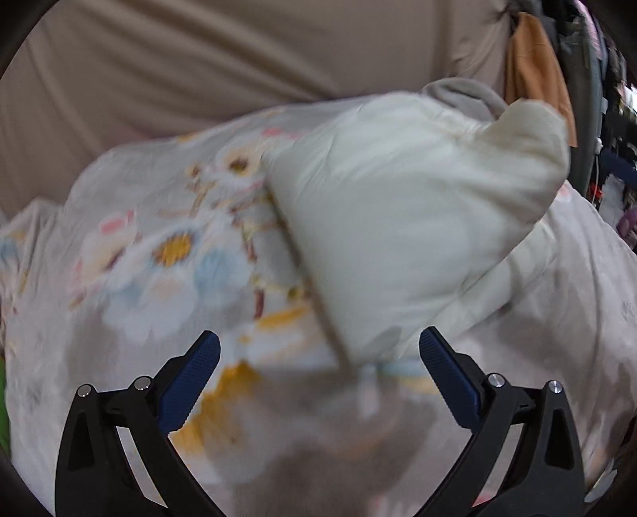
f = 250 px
The depth of the point at <140, 162> is 41cm.
Between the point at <231, 363> and the point at <165, 306>, the nearer to the camera turns out to be the point at <231, 363>.
The vector from the point at <337, 399> to the point at <140, 162> has a length of 58cm.
The straight-line distance between the point at <296, 407> and the point at <370, 438> is 6cm.
